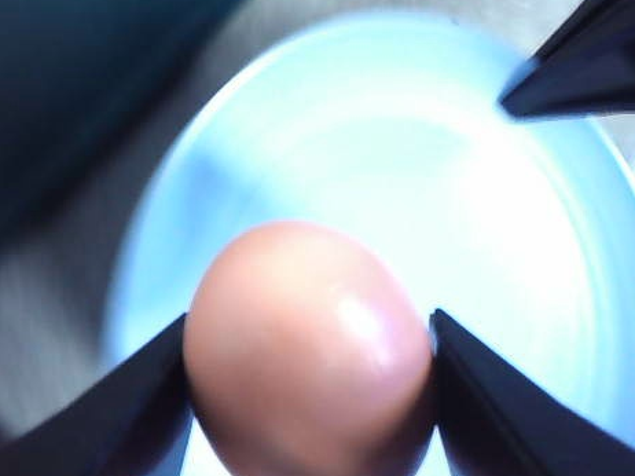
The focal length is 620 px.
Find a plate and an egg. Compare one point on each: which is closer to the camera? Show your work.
Plate: pixel (485, 191), depth ≈ 23.2 cm
Egg: pixel (308, 357), depth ≈ 9.0 cm
Compare the depths: 9.0 < 23.2
Closer to the camera: egg
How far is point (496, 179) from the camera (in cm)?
23.3
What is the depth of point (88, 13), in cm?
28.2
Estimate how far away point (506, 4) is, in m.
0.351
